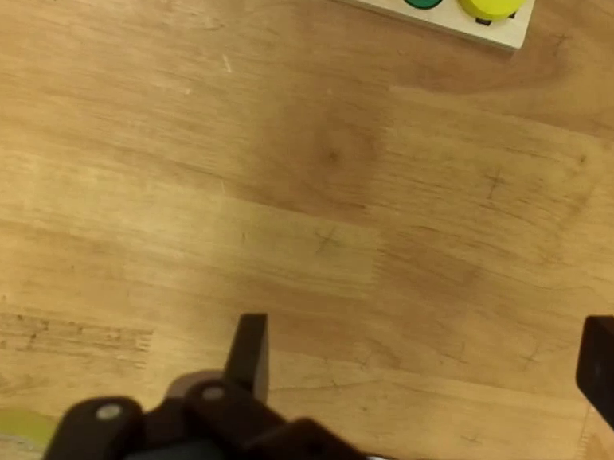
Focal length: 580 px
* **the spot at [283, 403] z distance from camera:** 32.4 cm.
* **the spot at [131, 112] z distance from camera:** 29.1 cm.
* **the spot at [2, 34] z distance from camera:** 27.8 cm.
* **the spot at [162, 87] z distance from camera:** 29.1 cm.
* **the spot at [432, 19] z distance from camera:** 29.3 cm.
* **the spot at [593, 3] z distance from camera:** 31.5 cm.
